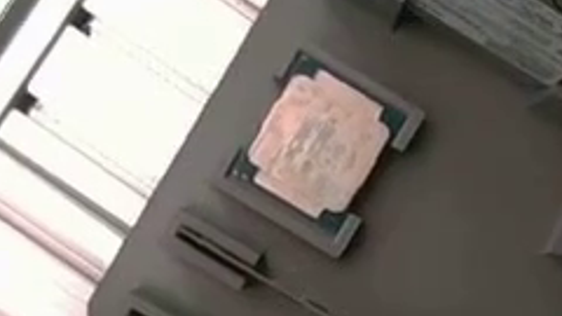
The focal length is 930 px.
will need to grip the processor chip near <319, 143>, how wide is it
[cm] No need to be exact. Reply in plain English.
The real width of the processor chip near <319, 143> is roughly 4 centimeters.
distance camera the processor chip near <319, 143>
[cm] No need to be exact. Reply in plain English.
The z-distance from the camera to the processor chip near <319, 143> is 35 centimeters.
